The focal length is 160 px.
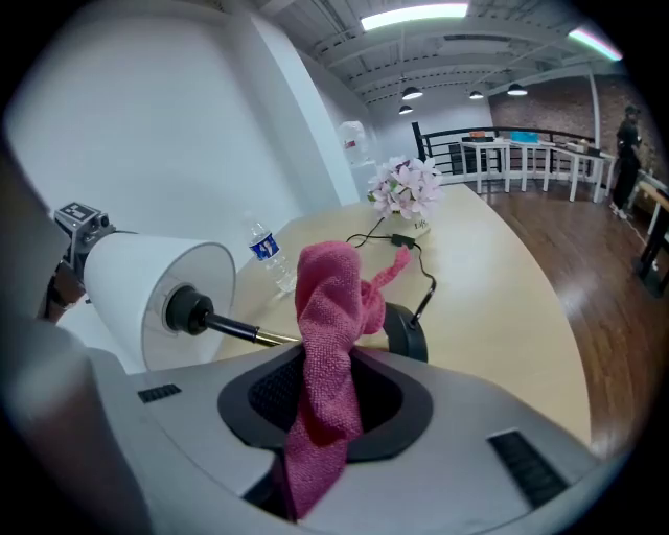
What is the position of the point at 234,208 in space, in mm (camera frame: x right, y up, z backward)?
(-478, 283, -690)

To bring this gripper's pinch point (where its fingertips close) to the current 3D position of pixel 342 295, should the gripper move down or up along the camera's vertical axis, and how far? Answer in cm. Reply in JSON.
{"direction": "up", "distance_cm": 3.5}

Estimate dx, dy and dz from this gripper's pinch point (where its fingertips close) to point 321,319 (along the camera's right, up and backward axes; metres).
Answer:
(0.002, 0.021, 0.016)

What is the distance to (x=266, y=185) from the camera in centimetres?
86.6

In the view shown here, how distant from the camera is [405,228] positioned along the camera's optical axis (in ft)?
1.242

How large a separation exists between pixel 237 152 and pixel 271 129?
0.407 metres

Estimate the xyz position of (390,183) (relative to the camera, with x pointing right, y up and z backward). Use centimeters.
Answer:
(13.3, 18.1, -31.3)

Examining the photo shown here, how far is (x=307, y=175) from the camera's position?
1.075m

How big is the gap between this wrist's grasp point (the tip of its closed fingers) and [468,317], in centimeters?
24.5

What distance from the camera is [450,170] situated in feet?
7.952

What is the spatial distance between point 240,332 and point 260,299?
13.83 inches

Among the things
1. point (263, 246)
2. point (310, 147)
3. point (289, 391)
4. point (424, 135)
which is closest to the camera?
point (289, 391)

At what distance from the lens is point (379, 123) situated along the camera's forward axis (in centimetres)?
347.2

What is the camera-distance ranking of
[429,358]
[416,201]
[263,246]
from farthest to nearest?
[263,246] → [416,201] → [429,358]

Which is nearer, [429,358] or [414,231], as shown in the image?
[429,358]

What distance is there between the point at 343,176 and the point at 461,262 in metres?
1.269

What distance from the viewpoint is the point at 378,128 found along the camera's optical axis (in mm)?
3527

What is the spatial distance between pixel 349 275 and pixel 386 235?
402mm

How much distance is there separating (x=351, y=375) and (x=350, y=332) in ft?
0.085

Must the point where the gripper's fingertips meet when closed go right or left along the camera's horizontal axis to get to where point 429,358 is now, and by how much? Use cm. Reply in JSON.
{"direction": "right", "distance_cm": 14.5}

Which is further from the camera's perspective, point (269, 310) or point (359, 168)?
point (359, 168)

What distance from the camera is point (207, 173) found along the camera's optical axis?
0.551 meters

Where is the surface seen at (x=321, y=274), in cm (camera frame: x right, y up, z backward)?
(-0.6, -0.6, -10.1)

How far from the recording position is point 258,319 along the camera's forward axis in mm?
381

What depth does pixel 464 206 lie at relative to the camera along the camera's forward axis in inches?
16.33

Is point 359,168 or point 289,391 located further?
point 359,168

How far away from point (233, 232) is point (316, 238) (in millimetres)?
421
